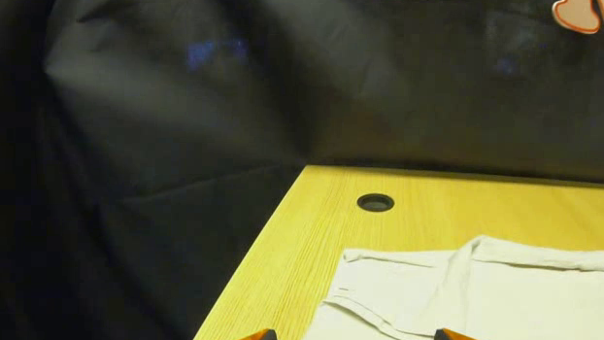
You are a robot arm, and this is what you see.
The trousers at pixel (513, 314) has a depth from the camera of 19.4 cm.
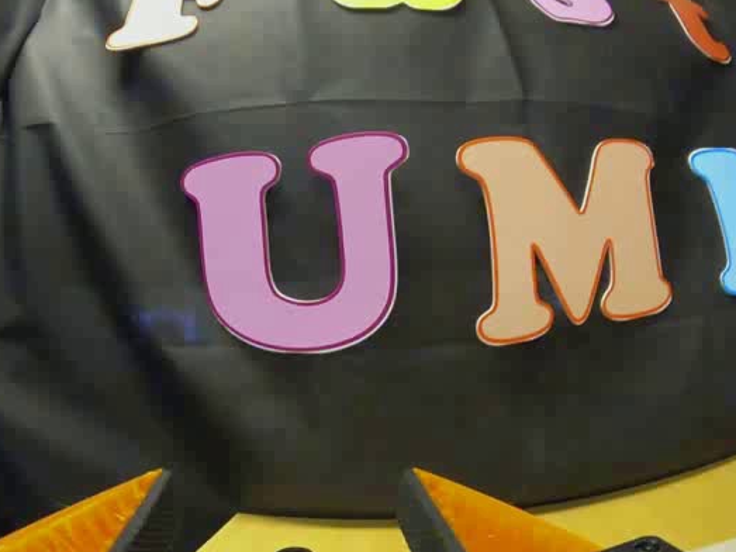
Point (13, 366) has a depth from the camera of 48.0 cm.
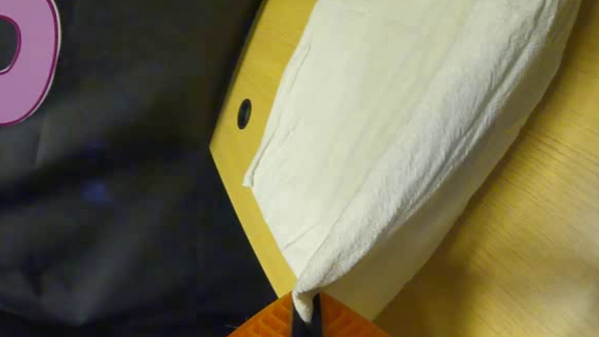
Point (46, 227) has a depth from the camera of 47.6 cm.
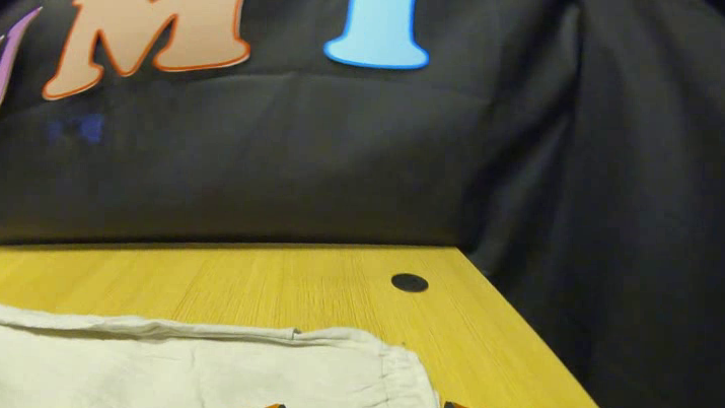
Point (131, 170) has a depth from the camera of 42.0 cm.
